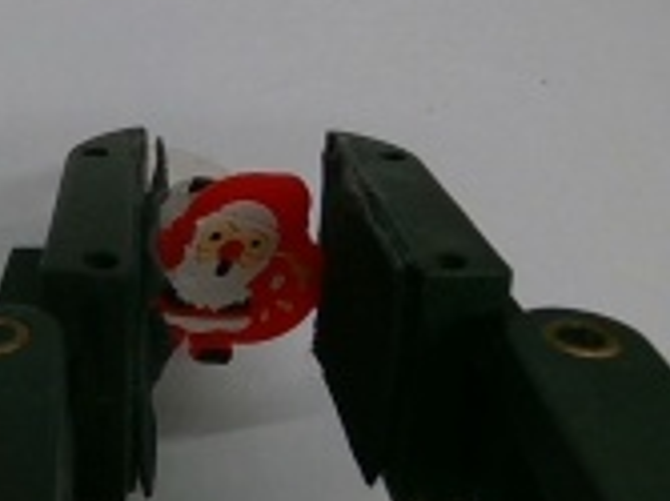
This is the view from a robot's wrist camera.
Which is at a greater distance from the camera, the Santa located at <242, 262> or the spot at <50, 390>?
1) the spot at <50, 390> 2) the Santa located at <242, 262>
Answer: 2
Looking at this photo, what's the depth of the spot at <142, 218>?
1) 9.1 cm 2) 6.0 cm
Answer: 1
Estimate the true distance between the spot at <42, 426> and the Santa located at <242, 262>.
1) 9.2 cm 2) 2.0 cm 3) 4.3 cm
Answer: 3
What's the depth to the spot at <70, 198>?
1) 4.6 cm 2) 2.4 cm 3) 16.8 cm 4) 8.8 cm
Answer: 4
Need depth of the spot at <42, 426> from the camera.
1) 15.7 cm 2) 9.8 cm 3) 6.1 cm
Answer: 3
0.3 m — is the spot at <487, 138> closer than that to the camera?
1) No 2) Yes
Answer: 2
